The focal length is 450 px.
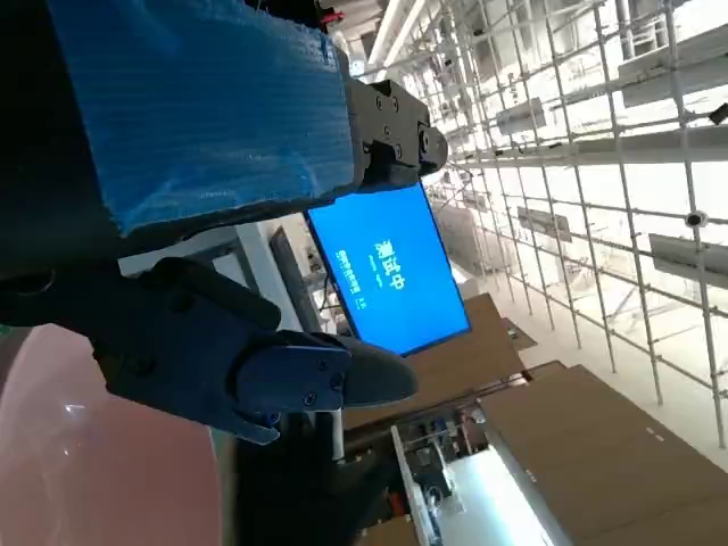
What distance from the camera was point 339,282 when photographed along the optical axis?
1391 millimetres

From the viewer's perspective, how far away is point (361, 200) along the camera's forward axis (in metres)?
1.354

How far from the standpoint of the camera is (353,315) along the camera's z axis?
1.424 m

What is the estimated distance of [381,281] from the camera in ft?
4.647

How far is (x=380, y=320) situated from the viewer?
4.741ft

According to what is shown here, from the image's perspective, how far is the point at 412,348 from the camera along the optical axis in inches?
58.47
